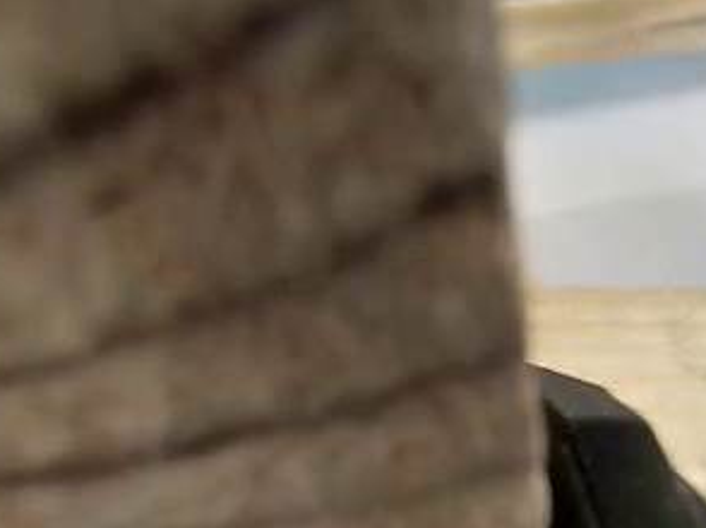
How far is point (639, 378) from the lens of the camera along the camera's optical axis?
4.70 inches

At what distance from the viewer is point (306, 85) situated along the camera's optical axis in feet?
0.121

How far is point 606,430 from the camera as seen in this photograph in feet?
0.215

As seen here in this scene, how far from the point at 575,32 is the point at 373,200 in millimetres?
218

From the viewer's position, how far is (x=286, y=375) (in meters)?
0.046

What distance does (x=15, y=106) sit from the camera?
37 millimetres

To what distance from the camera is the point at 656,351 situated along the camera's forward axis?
0.123 m

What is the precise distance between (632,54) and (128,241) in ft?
0.759

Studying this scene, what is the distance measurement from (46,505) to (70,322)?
1.6cm

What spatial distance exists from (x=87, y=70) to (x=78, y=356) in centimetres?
1.7

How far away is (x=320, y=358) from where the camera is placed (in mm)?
45

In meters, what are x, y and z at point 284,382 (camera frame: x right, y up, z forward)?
(-0.004, -0.008, 0.046)

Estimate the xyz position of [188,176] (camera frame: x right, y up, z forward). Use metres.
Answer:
(-0.008, 0.004, 0.039)

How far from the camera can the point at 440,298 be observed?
4.3 cm

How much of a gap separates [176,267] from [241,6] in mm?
14

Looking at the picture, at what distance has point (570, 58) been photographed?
23.9 cm

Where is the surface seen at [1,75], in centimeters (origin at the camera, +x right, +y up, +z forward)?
(-1.6, 0.9, 3.7)
